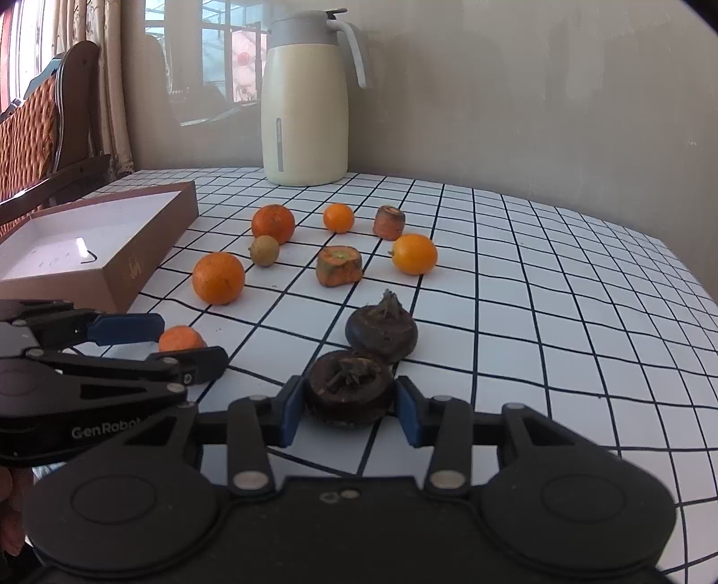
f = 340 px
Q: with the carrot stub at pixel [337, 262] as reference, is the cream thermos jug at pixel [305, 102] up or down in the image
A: up
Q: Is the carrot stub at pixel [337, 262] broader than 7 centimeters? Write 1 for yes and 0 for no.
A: 0
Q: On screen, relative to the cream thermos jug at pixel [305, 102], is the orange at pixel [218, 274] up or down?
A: down
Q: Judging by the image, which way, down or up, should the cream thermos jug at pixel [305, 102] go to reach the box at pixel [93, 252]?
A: down
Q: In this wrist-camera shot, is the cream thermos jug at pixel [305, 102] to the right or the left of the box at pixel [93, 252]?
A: right
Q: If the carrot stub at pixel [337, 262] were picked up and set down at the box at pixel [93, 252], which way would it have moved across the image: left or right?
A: left
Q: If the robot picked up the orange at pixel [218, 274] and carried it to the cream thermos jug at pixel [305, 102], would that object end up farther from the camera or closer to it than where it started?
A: farther
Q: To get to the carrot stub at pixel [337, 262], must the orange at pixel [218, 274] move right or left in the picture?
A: right
